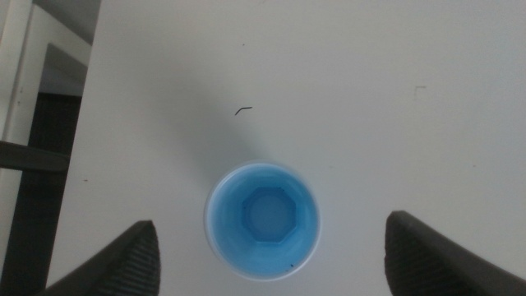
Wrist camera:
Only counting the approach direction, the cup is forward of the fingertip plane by 16.6 cm.
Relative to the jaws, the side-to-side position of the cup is 0.5 cm left.
